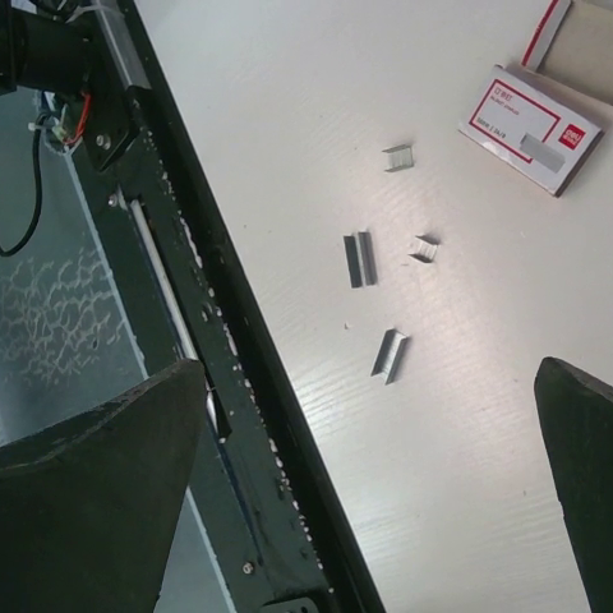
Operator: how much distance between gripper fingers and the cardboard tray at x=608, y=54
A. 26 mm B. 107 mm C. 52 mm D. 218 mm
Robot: D
